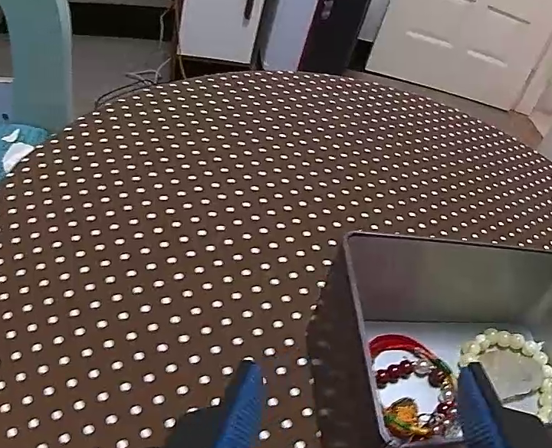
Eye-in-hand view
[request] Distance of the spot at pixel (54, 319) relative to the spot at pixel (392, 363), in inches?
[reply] 6.8 inches
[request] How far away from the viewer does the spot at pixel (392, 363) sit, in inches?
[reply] 9.0 inches
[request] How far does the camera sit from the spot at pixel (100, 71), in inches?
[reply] 70.9 inches
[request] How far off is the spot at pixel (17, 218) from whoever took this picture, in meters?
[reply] 0.254 meters
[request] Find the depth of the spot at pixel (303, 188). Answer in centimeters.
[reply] 32.1 centimeters
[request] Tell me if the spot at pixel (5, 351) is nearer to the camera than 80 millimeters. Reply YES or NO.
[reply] NO
